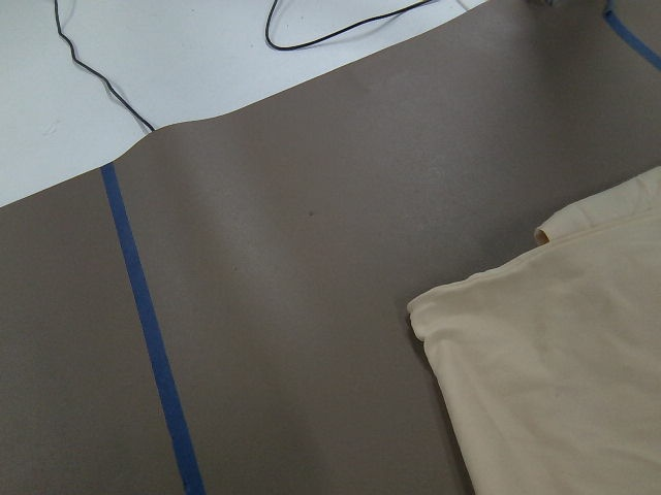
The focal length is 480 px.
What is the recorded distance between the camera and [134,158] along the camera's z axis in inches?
14.20

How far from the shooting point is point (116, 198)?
0.346 metres

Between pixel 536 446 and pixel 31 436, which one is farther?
pixel 31 436

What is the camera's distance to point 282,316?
288mm

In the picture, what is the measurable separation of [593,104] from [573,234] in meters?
0.110

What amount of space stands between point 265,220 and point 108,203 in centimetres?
11.9

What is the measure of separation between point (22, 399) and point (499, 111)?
0.361m

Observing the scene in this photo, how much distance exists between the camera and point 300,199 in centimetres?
32.7

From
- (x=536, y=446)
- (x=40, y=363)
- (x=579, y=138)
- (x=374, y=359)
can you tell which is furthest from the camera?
(x=579, y=138)

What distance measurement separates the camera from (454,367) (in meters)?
0.261

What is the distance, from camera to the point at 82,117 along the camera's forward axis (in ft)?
1.788

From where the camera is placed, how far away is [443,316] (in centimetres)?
27.5

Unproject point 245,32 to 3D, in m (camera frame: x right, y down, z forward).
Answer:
(-0.104, -0.266, 0.584)

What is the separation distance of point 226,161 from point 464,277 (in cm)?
18.7

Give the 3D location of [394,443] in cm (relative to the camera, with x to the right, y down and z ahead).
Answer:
(3.2, 10.0, 24.7)

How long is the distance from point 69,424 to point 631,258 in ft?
1.105

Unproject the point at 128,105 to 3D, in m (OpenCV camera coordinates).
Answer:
(-0.230, -0.165, 0.545)

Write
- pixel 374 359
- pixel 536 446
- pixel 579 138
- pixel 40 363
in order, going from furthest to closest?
pixel 579 138, pixel 40 363, pixel 374 359, pixel 536 446

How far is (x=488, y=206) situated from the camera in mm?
308

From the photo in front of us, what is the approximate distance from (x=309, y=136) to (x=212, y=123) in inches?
3.08

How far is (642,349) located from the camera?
10.02 inches

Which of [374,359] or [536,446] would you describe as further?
[374,359]
